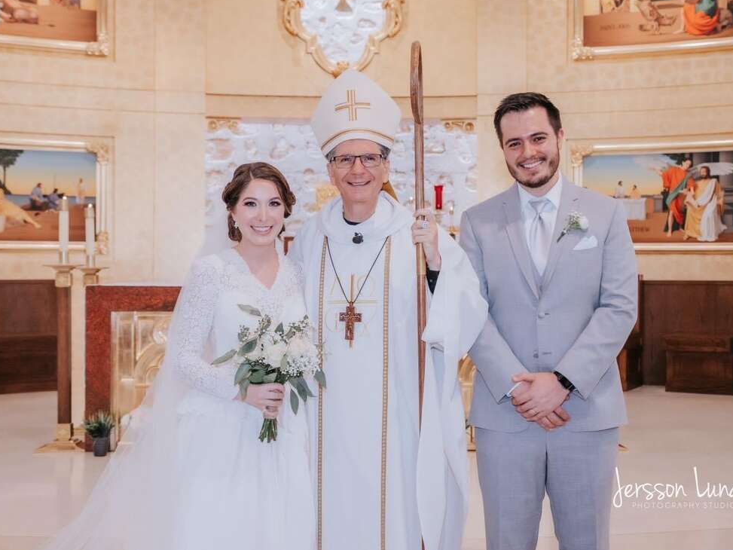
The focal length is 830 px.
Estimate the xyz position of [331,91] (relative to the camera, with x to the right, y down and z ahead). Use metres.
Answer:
(-0.14, -0.73, 3.29)

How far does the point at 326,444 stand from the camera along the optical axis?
3.13 metres

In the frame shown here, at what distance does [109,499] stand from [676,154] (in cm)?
924

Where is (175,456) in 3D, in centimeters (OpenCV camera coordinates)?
(-71, 68, 309)

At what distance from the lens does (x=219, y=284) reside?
3080 mm

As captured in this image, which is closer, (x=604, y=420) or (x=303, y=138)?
(x=604, y=420)

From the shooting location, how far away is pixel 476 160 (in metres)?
11.2

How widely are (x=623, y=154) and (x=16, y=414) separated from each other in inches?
315

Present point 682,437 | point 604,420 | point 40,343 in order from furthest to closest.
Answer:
point 40,343
point 682,437
point 604,420

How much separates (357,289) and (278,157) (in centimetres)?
843

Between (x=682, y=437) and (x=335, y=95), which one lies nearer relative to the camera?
(x=335, y=95)

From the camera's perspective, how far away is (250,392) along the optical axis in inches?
115

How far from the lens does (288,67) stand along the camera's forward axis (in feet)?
36.9

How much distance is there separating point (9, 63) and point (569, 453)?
378 inches

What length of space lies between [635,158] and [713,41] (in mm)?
1738

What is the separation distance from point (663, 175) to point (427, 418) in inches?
349

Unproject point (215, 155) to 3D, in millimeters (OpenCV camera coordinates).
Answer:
(-2041, -1617, 11206)

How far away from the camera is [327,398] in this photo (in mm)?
3136

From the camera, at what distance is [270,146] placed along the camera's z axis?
11.4 metres

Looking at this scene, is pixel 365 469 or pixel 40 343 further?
pixel 40 343

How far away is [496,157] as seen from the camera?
11.1 m

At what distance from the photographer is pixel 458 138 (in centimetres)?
1128

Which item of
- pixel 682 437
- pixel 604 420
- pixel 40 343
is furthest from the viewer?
pixel 40 343
